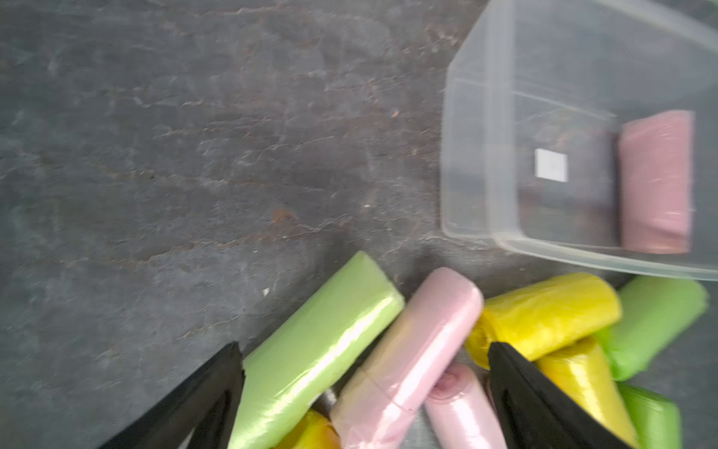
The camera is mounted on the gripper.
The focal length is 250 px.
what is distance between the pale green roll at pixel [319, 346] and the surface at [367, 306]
Approx. 42mm.
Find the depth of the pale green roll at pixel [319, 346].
Approx. 173mm.
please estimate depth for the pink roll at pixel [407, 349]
Approx. 185mm.
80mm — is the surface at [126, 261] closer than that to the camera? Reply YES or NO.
NO.
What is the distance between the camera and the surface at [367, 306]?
Approx. 177mm.
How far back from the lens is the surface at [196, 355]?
Approx. 186mm.
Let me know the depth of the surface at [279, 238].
Approx. 208mm.
